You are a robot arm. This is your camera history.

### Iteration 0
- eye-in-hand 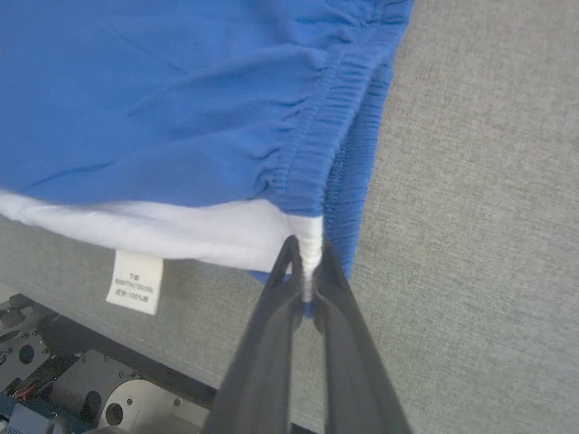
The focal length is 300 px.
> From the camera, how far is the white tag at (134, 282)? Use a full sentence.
The scene depth at the white tag at (134, 282) is 13.0 cm.
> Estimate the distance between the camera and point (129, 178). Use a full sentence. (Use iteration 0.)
The distance from the camera to point (129, 178) is 13.1 cm.

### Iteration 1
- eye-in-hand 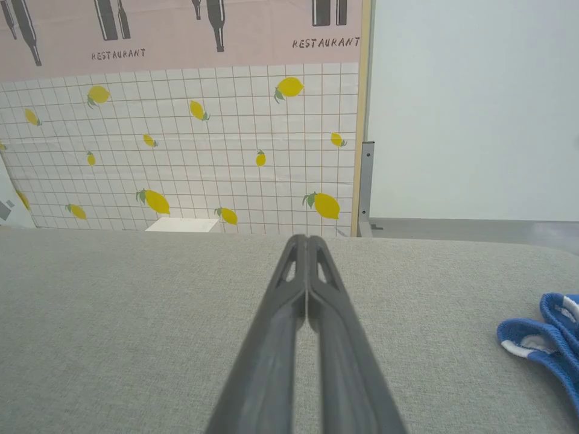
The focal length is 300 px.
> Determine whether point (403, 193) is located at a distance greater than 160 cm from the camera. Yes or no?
no
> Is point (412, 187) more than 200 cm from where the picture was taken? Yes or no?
no
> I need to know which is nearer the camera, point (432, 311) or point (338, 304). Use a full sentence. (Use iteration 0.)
In the depth comparison of point (432, 311) and point (338, 304), the closer one is point (338, 304).
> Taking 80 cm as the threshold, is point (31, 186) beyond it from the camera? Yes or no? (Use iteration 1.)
yes
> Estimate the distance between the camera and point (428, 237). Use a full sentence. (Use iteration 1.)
The depth of point (428, 237) is 109.4 cm.
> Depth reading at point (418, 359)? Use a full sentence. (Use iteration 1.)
Seen from the camera, point (418, 359) lies at a depth of 24.9 cm.
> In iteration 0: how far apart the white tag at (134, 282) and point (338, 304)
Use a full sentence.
The estimated distance from point (338, 304) to the white tag at (134, 282) is 9.7 cm.
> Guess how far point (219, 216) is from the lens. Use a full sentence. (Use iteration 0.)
The camera is separated from point (219, 216) by 12.5 cm.
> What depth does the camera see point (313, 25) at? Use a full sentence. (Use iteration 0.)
The distance from the camera to point (313, 25) is 14.2 cm.
